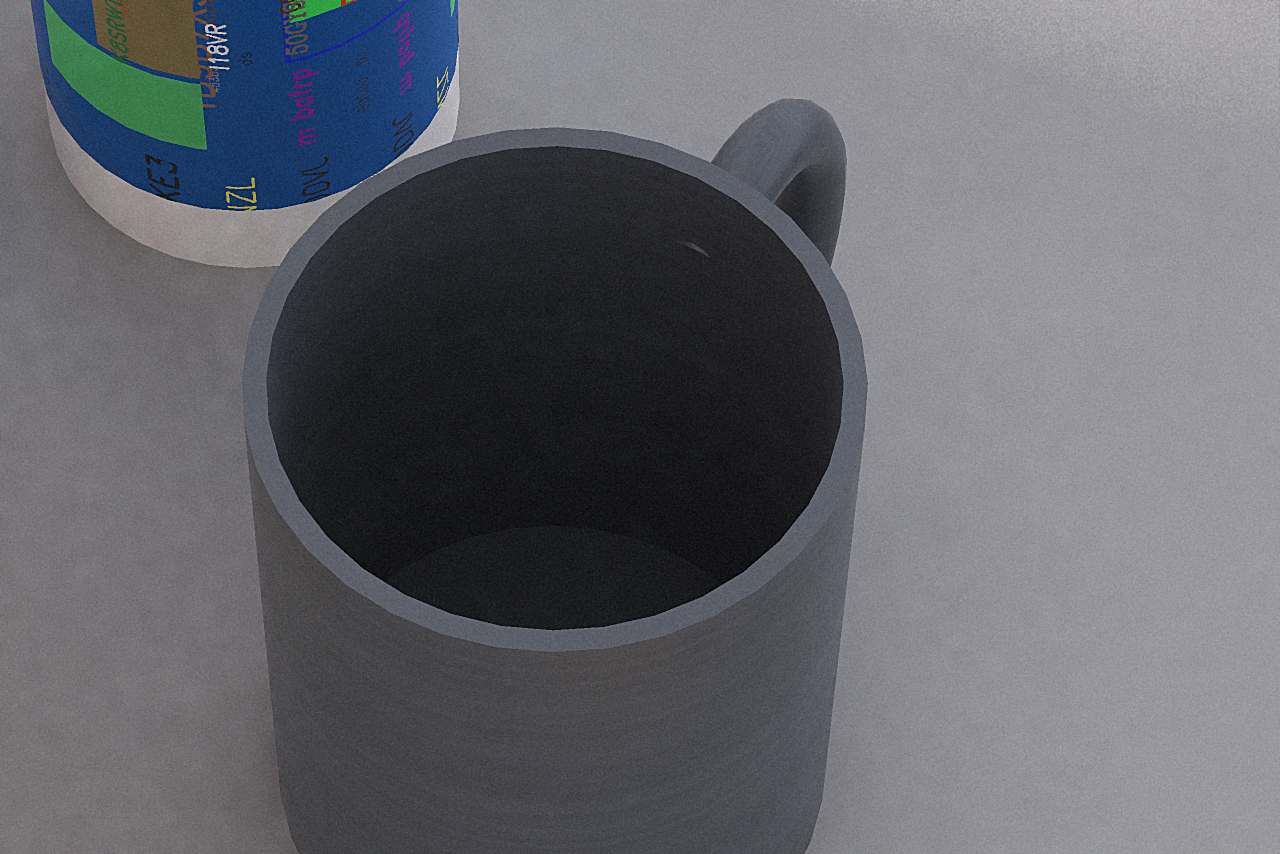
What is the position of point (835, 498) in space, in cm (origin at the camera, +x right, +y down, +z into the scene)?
(2.4, 0.9, 56.1)

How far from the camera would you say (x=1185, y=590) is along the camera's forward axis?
2.192ft

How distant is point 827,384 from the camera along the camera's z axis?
23.04 inches

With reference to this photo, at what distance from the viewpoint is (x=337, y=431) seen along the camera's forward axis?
2.024 ft

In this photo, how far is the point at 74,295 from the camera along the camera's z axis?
0.69m

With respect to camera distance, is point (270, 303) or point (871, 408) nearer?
point (270, 303)

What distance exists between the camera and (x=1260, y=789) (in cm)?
65.1

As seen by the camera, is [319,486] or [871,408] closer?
[319,486]

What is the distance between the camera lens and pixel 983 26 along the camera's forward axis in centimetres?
72.3

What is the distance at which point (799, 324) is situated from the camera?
0.59 m

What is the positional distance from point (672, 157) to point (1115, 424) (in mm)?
121

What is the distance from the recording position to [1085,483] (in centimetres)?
67.8

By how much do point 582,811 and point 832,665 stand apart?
44 millimetres

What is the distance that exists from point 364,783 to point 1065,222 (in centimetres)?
16.7

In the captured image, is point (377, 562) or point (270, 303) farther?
point (377, 562)

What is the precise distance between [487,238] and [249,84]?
0.07m

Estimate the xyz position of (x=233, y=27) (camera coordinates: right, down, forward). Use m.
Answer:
(-0.057, -0.056, 0.645)
